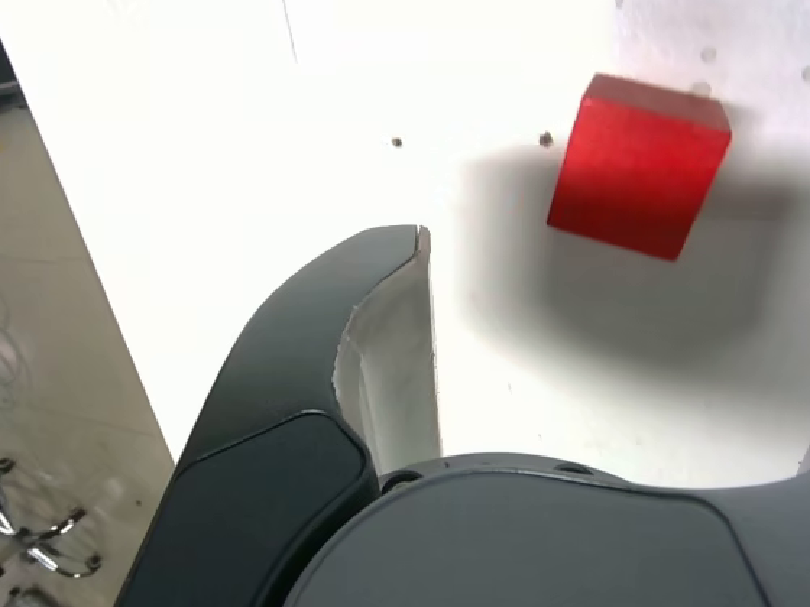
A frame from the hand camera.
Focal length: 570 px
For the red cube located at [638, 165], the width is 0.04 metres.
